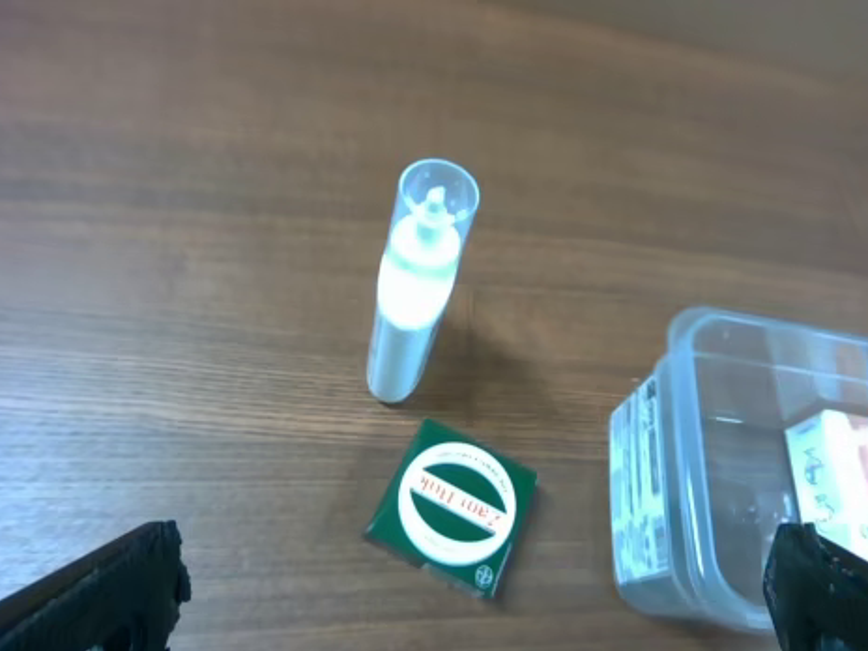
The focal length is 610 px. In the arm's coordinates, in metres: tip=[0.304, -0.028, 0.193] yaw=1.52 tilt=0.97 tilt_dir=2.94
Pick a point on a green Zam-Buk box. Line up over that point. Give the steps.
Green Zam-Buk box: at (449, 517)
Going straight down, the gripper lands at: (374, 625)
Gap right in the image ~ 0.029 m
Gap up in the image ~ 0.045 m
Image right, in the arm's axes = (cos(yaw), sin(yaw)) = (cos(1.52), sin(1.52)) = (0.051, 0.999)
Image up, in the arm's axes = (-sin(yaw), cos(yaw)) = (-0.999, 0.051)
Move = gap right * image right + gap up * image up = 0.029 * (0.051, 0.999) + 0.045 * (-0.999, 0.051) = (-0.043, 0.031) m
New position = tip + move = (0.304, -0.028) + (-0.043, 0.031) = (0.261, 0.003) m
Distance to move = sqrt((-0.043)**2 + 0.031**2) = 0.053 m
Lined up already (within 0.02 m)? 0.053 >= 0.02, so no
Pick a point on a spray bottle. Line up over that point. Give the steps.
Spray bottle: at (436, 199)
Going straight down, the gripper lands at: (374, 625)
Gap right in the image ~ 0.001 m
Gap up in the image ~ 0.135 m
Image right, in the arm's axes = (cos(yaw), sin(yaw)) = (cos(1.52), sin(1.52)) = (0.051, 0.999)
Image up, in the arm's axes = (-sin(yaw), cos(yaw)) = (-0.999, 0.051)
Move = gap right * image right + gap up * image up = 0.001 * (0.051, 0.999) + 0.135 * (-0.999, 0.051) = (-0.135, 0.008) m
New position = tip + move = (0.304, -0.028) + (-0.135, 0.008) = (0.169, -0.020) m
Distance to move = sqrt((-0.135)**2 + 0.008**2) = 0.135 m
Lined up already (within 0.02 m)? 0.135 >= 0.02, so no
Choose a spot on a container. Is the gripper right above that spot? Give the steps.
Container: at (752, 373)
Going straight down, the gripper lands at: (374, 625)
Gap right in the image ~ 0.182 m
Gap up in the image ~ 0.120 m
Image right, in the arm's axes = (cos(yaw), sin(yaw)) = (cos(1.52), sin(1.52)) = (0.051, 0.999)
Image up, in the arm's axes = (-sin(yaw), cos(yaw)) = (-0.999, 0.051)
Move = gap right * image right + gap up * image up = 0.182 * (0.051, 0.999) + 0.120 * (-0.999, 0.051) = (-0.111, 0.188) m
New position = tip + move = (0.304, -0.028) + (-0.111, 0.188) = (0.193, 0.160) m
Distance to move = sqrt((-0.111)**2 + 0.188**2) = 0.218 m
Lined up (within 0.02 m)? 0.218 >= 0.02, so no
